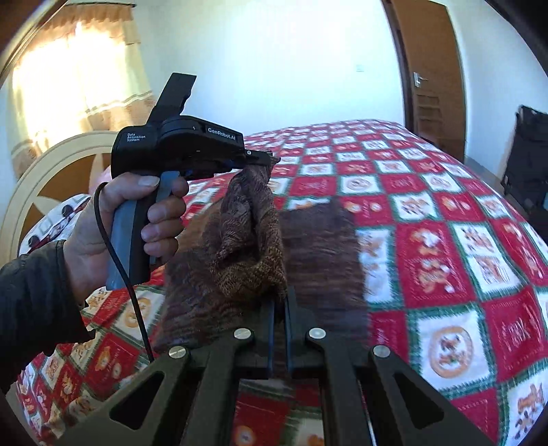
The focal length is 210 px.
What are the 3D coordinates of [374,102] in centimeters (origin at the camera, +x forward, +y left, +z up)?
(162.4, -98.5, 133.8)

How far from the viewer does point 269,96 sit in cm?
180.8

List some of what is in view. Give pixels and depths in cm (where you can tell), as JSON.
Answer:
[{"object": "red patchwork bedspread", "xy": [445, 247], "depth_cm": 21.1}, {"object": "brown striped knit garment", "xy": [318, 254], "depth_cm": 24.2}, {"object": "round headboard", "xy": [51, 178]}]

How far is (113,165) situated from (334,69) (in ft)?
7.27

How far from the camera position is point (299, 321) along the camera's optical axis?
85 millimetres

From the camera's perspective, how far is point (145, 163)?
13.5 cm

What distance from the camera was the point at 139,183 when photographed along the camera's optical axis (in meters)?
0.13

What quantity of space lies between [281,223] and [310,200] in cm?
9.9

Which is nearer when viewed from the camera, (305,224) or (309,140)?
(305,224)

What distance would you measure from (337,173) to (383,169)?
113mm

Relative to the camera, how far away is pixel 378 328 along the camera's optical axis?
16.6 cm

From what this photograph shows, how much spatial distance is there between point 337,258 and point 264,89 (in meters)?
2.18

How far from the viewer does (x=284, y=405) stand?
0.423 ft

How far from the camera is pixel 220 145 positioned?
0.539ft

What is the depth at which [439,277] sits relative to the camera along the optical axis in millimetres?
182

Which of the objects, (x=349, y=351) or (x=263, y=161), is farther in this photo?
(x=263, y=161)

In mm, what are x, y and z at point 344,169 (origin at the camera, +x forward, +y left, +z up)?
(462, -162, 156)

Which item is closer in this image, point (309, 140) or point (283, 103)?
point (309, 140)
